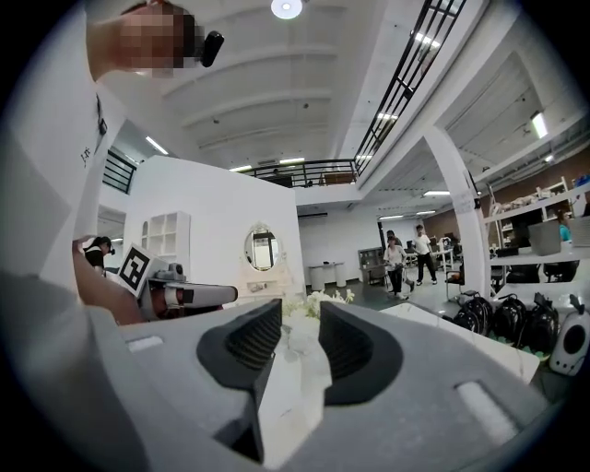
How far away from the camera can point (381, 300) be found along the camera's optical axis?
104.79 inches

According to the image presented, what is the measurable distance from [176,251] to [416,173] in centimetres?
487.7

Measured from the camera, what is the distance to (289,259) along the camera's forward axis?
72.48 inches

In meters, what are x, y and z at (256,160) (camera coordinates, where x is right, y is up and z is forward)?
(-2.084, 3.759, 6.560)

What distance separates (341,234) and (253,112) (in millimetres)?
5435

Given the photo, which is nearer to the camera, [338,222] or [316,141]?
[338,222]

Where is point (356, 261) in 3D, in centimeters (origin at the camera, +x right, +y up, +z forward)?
(198.5, -92.2, 446.9)

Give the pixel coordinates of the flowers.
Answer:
[315,302]

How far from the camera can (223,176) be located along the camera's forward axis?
2.026 metres

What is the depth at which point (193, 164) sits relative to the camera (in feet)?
6.780

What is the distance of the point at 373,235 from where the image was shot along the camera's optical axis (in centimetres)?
460.3

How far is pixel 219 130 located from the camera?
14.589 ft

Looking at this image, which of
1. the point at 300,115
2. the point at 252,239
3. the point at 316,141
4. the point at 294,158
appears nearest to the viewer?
the point at 252,239

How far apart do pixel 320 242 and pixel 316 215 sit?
3.000ft

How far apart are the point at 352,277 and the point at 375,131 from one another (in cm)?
419.5

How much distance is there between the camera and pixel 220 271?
5.909ft

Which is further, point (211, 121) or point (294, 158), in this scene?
point (294, 158)

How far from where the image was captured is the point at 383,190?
11.011 feet
